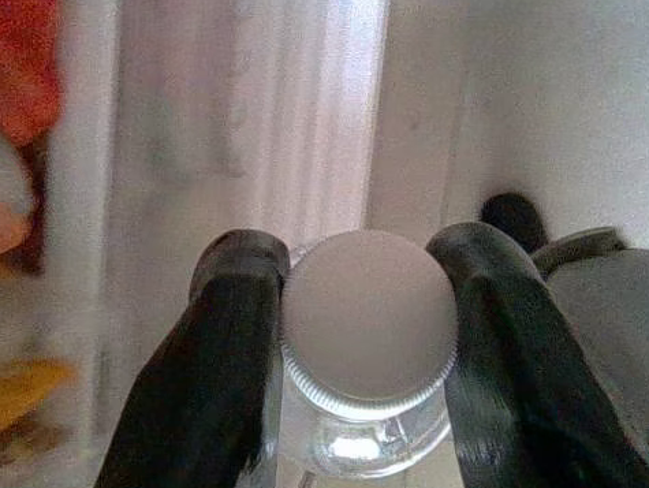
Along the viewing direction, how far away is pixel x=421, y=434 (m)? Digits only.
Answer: 0.091
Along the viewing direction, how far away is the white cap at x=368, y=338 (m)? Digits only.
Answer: 0.085
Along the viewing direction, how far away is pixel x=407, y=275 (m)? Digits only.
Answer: 0.088
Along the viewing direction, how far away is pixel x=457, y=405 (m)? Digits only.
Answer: 0.084
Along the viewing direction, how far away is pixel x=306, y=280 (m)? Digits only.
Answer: 0.088
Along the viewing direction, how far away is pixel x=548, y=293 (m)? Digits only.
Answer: 0.079
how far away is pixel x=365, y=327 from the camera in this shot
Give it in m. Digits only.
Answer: 0.086
